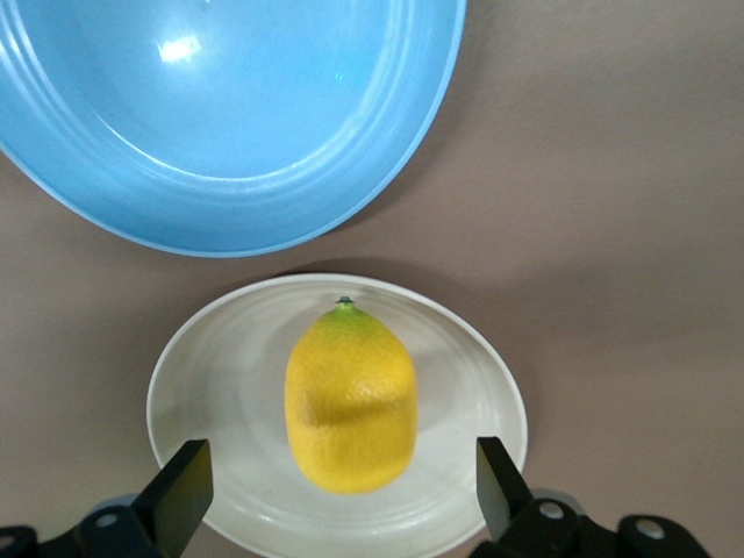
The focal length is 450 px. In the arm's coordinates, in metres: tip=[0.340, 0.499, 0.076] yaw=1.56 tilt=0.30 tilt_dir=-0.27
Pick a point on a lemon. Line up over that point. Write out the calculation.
Lemon: pixel (350, 386)
Where the gripper would land: (350, 415)
Gap right in the picture ≈ 0.000 m
Gap up in the picture ≈ 0.010 m
Picture right, in the arm's axes = (cos(yaw), sin(yaw)) = (cos(1.56), sin(1.56)) = (0.011, 1.000)
Picture up, in the arm's axes = (-sin(yaw), cos(yaw)) = (-1.000, 0.011)
Move = gap right × picture right + gap up × picture up = 0.000 × (0.011, 1.000) + 0.010 × (-1.000, 0.011) = (-0.010, 0.000) m
Target = tip + move = (0.340, 0.499) + (-0.010, 0.000) = (0.330, 0.499) m
Distance to move = √((-0.010)² + 0.000²) = 0.010 m
Lined up before moving (within 0.02 m)? 0.010 < 0.02, so yes
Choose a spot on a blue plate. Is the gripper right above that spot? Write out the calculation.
Blue plate: pixel (217, 128)
Where the gripper would land: (350, 415)
Gap right in the picture ≈ -0.056 m
Gap up in the picture ≈ 0.105 m
Picture right, in the arm's axes = (cos(yaw), sin(yaw)) = (cos(1.56), sin(1.56)) = (0.011, 1.000)
Picture up, in the arm's axes = (-sin(yaw), cos(yaw)) = (-1.000, 0.011)
Move = gap right × picture right + gap up × picture up = -0.056 × (0.011, 1.000) + 0.105 × (-1.000, 0.011) = (-0.106, -0.055) m
Target = tip + move = (0.340, 0.499) + (-0.106, -0.055) = (0.234, 0.444) m
Distance to move = √((-0.106)² + (-0.055)²) = 0.119 m
Lined up (within 0.02 m)? 0.119 ≥ 0.02, so no
